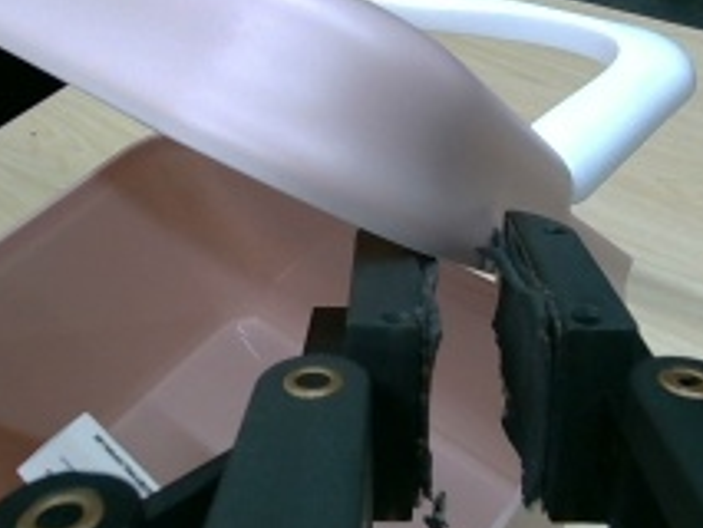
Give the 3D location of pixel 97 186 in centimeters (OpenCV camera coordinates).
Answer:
(-10.5, -3.3, 30.5)

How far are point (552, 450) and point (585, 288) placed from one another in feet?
0.060

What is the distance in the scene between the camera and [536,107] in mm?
482

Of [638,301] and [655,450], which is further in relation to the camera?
[638,301]

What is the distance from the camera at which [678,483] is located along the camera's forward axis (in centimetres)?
5.8

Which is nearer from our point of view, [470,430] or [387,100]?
[387,100]

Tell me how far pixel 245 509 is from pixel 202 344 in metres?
0.342

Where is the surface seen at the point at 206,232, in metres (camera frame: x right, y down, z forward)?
(-0.070, -0.016, 0.356)

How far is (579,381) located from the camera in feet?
0.245

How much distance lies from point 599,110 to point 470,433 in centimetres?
20.0

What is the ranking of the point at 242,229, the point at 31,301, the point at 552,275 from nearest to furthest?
the point at 552,275
the point at 31,301
the point at 242,229

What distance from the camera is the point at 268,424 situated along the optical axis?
0.216 feet

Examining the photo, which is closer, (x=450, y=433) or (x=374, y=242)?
(x=374, y=242)

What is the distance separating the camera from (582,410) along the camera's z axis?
0.248ft

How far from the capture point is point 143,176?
317 mm

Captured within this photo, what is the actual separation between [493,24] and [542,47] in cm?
34.1

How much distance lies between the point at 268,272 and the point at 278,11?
301mm

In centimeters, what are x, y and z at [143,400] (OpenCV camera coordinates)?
(-10.4, 6.9, 37.4)

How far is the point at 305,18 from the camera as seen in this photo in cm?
8.4

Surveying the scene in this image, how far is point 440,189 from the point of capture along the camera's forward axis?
9.1cm

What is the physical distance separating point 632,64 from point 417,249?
102 mm

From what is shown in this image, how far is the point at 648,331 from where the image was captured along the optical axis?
1.151ft

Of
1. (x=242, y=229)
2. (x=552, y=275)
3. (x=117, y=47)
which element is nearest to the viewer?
(x=552, y=275)
